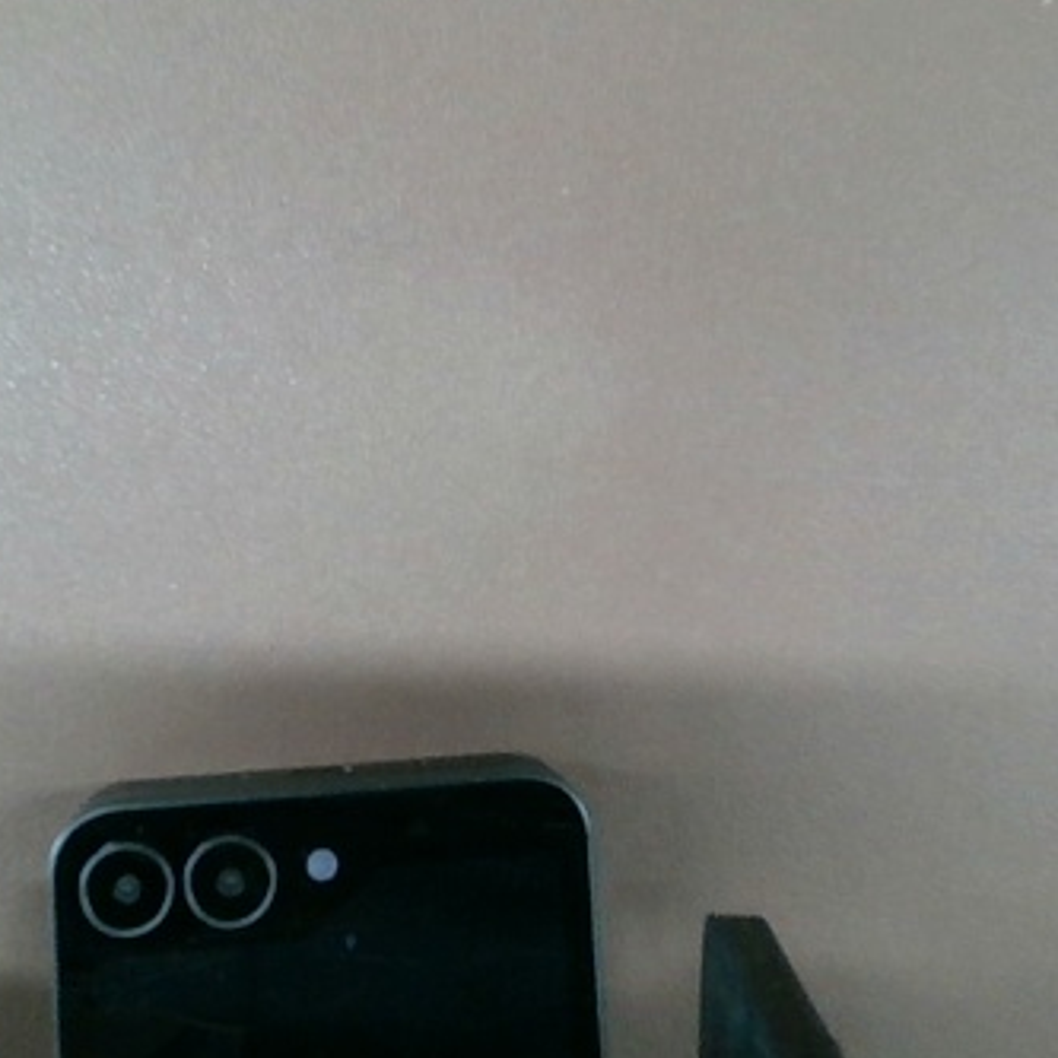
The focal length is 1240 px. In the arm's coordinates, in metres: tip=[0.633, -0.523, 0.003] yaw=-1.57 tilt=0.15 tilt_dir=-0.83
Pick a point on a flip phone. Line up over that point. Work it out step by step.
Flip phone: at (338, 1024)
Spot straight below the gripper: (342, 940)
Gap right in the image ≈ -0.002 m
Gap up in the image ≈ -0.006 m
Image right, in the arm's axes = (cos(yaw), sin(yaw)) = (cos(-1.57), sin(-1.57)) = (0.001, -1.000)
Image up, in the arm's axes = (-sin(yaw), cos(yaw)) = (1.000, 0.001)
Move = gap right × image right + gap up × image up = -0.002 × (0.001, -1.000) + (-0.006) × (1.000, 0.001) = (-0.006, 0.002) m
New position = tip + move = (0.633, -0.523) + (-0.006, 0.002) = (0.627, -0.521) m
Length of the move = √((-0.006)² + 0.002²) = 0.006 m
Lined up already (within 0.02 m)? 0.006 < 0.02, so yes
